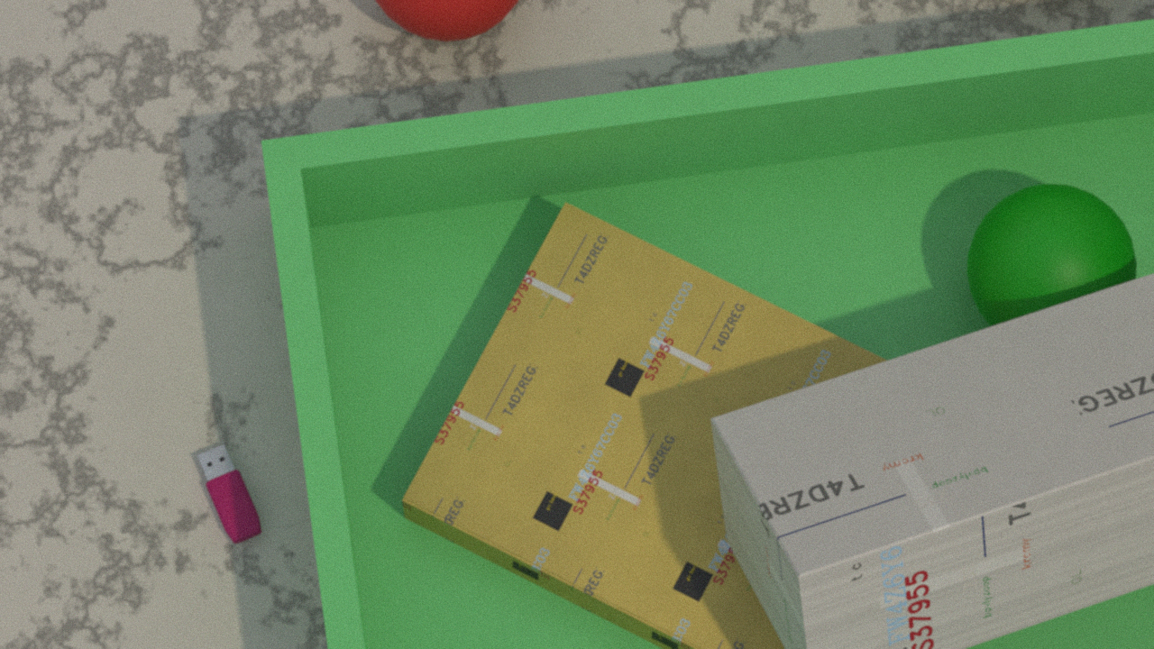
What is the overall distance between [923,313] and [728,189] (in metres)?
0.094

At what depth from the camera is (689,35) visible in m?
1.666

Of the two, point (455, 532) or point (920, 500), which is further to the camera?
point (455, 532)

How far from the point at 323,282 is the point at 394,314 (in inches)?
1.25

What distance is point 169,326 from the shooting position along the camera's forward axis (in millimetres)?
1628

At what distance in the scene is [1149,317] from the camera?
153.6cm

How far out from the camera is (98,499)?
63.23 inches

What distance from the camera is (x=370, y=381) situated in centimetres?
161.8

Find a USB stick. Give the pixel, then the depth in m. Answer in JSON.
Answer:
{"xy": [230, 495], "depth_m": 1.599}

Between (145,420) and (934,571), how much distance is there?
1.103ft

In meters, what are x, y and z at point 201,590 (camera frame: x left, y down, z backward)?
(0.148, 0.105, -1.595)

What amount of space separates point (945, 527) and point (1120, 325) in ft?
0.402

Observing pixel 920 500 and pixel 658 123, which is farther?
pixel 658 123

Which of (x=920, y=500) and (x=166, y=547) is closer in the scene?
(x=920, y=500)

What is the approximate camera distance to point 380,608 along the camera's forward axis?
5.217 feet

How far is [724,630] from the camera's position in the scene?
5.116 feet

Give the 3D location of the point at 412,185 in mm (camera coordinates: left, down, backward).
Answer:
(65, -55, -1606)

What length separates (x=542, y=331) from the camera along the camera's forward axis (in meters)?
1.595
